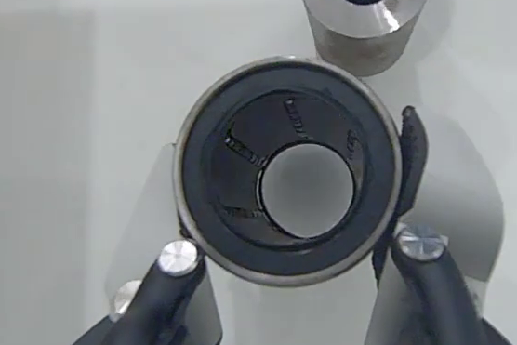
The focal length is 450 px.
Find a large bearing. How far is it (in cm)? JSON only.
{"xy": [276, 112], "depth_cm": 11.4}
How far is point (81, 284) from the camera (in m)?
0.180
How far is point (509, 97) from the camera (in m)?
0.163
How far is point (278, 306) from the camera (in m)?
0.170
